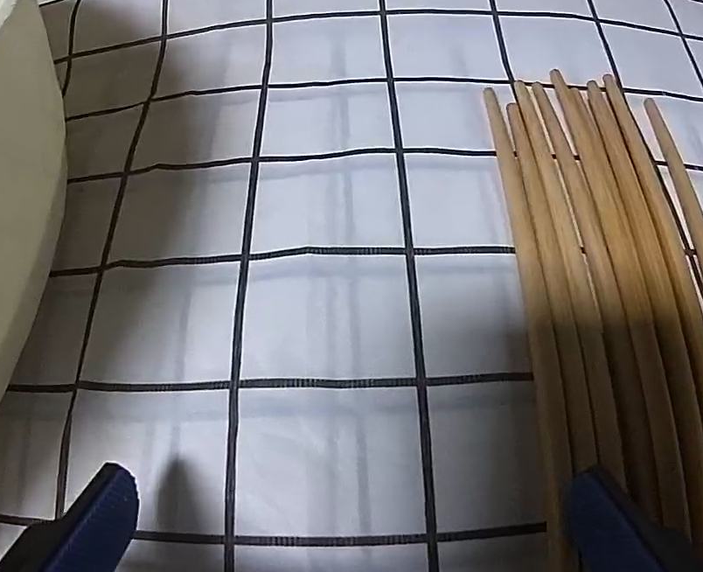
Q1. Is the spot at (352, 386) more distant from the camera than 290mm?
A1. No

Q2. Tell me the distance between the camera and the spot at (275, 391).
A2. ~133mm

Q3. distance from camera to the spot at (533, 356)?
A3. ~135mm

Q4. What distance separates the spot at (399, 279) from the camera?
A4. ~148mm

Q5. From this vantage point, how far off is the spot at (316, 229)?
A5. ~158mm

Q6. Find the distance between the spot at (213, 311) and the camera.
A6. ~145mm

